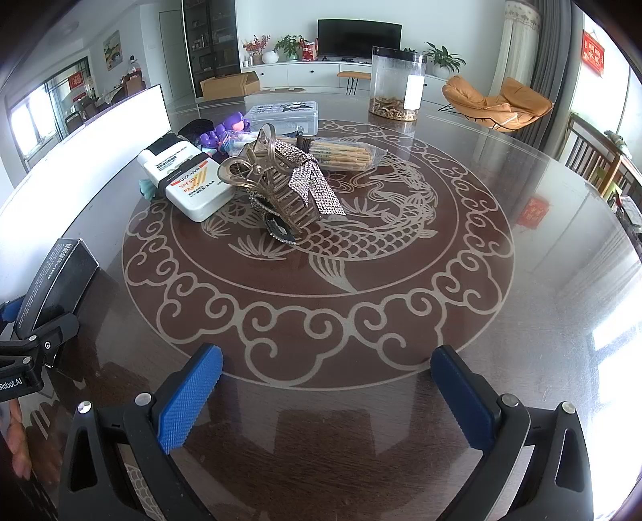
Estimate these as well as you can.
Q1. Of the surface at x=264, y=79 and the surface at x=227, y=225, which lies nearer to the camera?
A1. surface at x=227, y=225

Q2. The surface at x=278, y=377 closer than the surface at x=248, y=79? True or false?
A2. True

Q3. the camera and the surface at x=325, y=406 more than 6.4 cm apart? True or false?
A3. True

